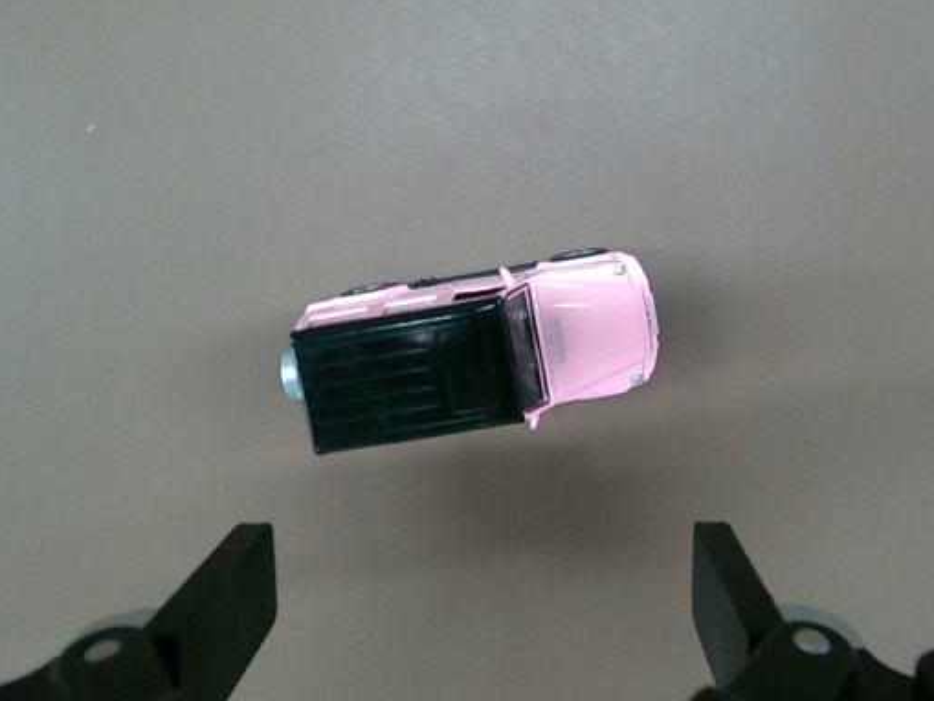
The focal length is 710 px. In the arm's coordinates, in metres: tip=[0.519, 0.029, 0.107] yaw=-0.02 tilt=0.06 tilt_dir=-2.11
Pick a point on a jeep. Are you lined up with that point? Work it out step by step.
Jeep: pixel (470, 355)
Going straight down, the gripper lands at: (505, 427)
Offset right in the picture ≈ -0.011 m
Offset up in the picture ≈ 0.025 m
Picture right, in the arm's axes = (cos(yaw), sin(yaw)) = (cos(-0.02), sin(-0.02)) = (1.000, -0.020)
Picture up, in the arm's axes = (-sin(yaw), cos(yaw)) = (0.020, 1.000)
Move = offset right * picture right + offset up * picture up = -0.011 * (1.000, -0.020) + 0.025 * (0.020, 1.000) = (-0.010, 0.025) m
New position = tip + move = (0.519, 0.029) + (-0.010, 0.025) = (0.509, 0.054) m
Distance to move = sqrt((-0.010)^2 + 0.025^2) = 0.027 m
Lined up (within 0.02 m)? 0.027 >= 0.02, so no
